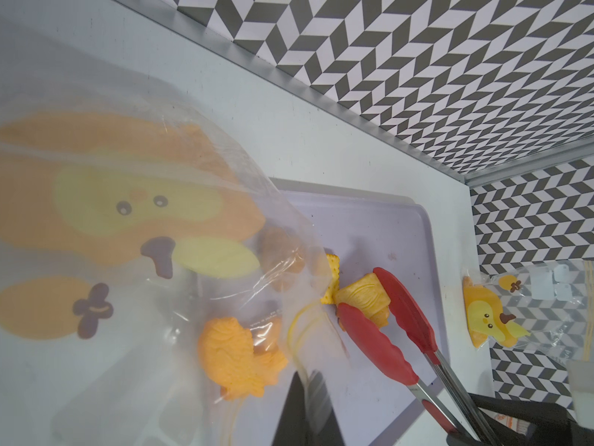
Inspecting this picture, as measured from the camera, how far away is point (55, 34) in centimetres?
15.5

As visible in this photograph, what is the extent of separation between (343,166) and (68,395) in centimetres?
32.3

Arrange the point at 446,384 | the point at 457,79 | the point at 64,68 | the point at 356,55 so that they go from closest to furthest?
the point at 64,68, the point at 446,384, the point at 356,55, the point at 457,79

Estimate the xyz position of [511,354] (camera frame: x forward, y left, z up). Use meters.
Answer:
(0.621, -0.529, -0.305)

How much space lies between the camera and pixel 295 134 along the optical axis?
0.29 m

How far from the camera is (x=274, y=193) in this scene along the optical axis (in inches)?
9.87

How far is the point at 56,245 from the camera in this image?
0.13 m

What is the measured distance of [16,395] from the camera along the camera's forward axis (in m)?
0.12

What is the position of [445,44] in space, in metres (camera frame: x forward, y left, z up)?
(0.288, -0.162, 0.184)

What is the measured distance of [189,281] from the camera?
0.17m

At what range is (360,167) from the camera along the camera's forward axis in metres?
0.37

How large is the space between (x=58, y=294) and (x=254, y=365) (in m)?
0.13

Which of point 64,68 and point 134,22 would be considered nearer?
point 64,68

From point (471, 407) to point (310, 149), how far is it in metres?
0.30

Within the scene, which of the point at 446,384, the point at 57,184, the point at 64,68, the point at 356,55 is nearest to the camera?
the point at 57,184

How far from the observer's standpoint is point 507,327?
1.539 ft

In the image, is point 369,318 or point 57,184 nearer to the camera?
point 57,184

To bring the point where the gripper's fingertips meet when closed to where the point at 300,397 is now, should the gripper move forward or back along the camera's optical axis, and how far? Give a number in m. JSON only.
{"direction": "back", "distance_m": 0.018}

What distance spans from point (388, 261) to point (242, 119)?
0.879 feet

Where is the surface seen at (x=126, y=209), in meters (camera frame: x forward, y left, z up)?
(0.154, 0.107, 0.008)

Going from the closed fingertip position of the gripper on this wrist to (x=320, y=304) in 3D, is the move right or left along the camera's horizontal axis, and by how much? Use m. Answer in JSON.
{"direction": "right", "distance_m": 0.027}

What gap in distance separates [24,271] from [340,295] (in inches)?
9.39

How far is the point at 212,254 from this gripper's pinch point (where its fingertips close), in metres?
0.12

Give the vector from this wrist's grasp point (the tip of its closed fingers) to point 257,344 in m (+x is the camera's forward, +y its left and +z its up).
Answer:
(0.101, 0.029, -0.036)

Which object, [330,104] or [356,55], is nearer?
[356,55]

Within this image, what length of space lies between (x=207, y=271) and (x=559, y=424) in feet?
1.01

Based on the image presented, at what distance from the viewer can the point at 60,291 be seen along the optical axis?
132 millimetres
